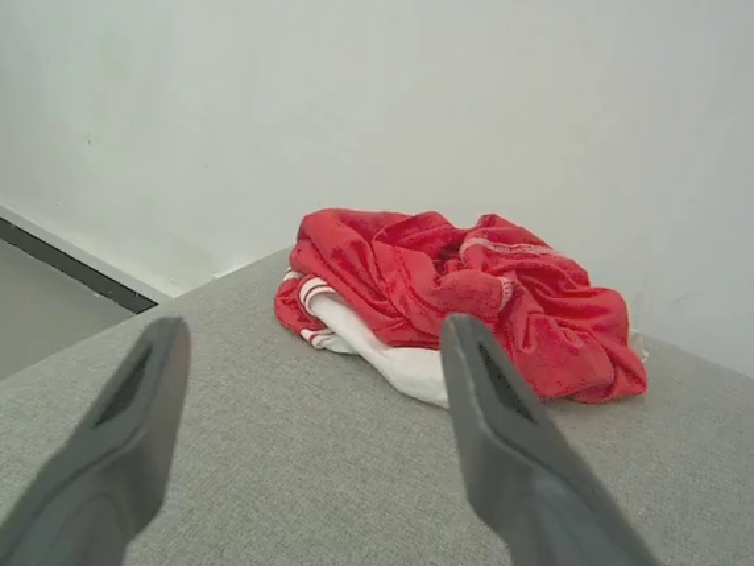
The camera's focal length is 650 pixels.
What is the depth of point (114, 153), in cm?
104.0
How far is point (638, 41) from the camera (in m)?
0.600
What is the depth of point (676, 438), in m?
0.370
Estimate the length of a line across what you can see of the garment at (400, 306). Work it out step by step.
True size ≈ 23.1 cm
Edge pixels: (274, 303), (626, 314)
Size in the image = √((626 − 274)² + (314 − 303)²) = 352 px
